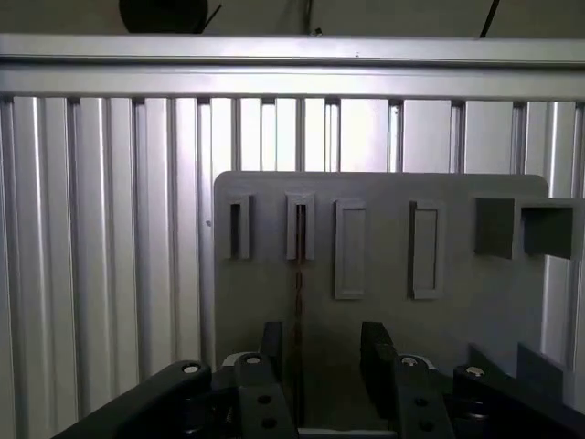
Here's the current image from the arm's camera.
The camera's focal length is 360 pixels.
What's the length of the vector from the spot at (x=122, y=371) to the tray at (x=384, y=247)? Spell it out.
one hundred eighty-two millimetres

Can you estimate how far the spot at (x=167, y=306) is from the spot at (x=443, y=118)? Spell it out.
two hundred nine millimetres

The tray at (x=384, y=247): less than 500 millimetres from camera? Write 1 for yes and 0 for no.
1

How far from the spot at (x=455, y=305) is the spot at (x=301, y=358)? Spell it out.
one hundred one millimetres

